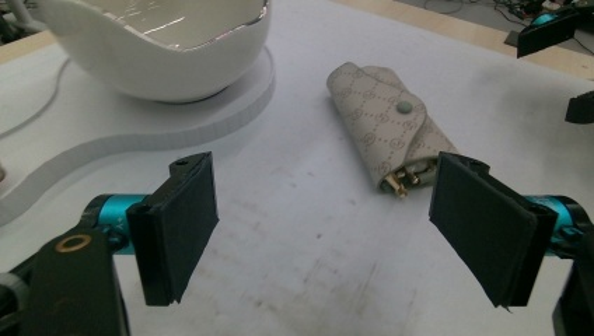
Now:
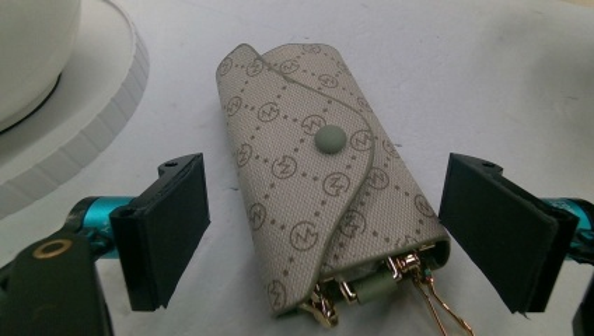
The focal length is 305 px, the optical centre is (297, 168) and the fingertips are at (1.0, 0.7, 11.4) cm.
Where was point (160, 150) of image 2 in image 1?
[293, 116]
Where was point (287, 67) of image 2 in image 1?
[375, 76]
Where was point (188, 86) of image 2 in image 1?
[302, 85]
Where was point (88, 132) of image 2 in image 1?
[256, 103]
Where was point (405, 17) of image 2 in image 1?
[429, 61]
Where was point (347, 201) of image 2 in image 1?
[415, 132]
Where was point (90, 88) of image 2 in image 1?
[252, 81]
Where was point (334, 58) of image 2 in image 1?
[395, 75]
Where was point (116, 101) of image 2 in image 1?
[269, 89]
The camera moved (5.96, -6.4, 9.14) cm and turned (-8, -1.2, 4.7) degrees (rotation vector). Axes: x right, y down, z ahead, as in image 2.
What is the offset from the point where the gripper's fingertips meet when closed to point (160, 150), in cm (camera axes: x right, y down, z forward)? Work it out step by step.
Same point in image 1: (293, 116)
Lens distortion: small
Without the rotation = (293, 116) rotated by (8, 1.2, -4.7) degrees = (293, 71)
Disparity in x = 293 - 160 = 133 px
Pixels from centre = 293 - 297 = -4 px
Depth = (focal length * move right - pixels from centre * move ahead) / disparity = (305 * 5.96 - (-4) * 9.14) / 133 = (1817.8 - (-36.56)) / 133 = 1854.36 / 133 = 13.9 cm
Right of the camera = (x - centre x) * depth / focal length = (160 - 297) * 13.9 / 305 = -6.2 cm
Down from the camera = (y - centre y) * depth / focal length = (150 - 168) * 13.9 / 305 = -0.8 cm
Offset = (right, down, depth) - fingertips = (-6.2, -0.8, 13.9) - (1.0, 0.7, 11.4) = (-7.2, -1.5, 2.5) cm
Between the fingers? no
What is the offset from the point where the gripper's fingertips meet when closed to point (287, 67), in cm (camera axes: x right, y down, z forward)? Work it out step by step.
Same point in image 1: (375, 76)
Lens distortion: small
Without the rotation = (375, 76) rotated by (8, 1.2, -4.7) degrees = (376, 20)
Disparity in x = 376 - 287 = 89 px
Pixels from centre = 376 - 297 = 79 px
Depth = (focal length * move right - pixels from centre * move ahead) / disparity = (305 * 5.96 - 79 * 9.14) / 89 = (1817.8 - 722.06) / 89 = 1095.74 / 89 = 12.3 cm
Right of the camera = (x - centre x) * depth / focal length = (287 - 297) * 12.3 / 305 = -0.4 cm
Down from the camera = (y - centre y) * depth / focal length = (67 - 168) * 12.3 / 305 = -4.1 cm
Offset = (right, down, depth) - fingertips = (-0.4, -4.1, 12.3) - (1.0, 0.7, 11.4) = (-1.4, -4.8, 0.9) cm
Between the fingers? no
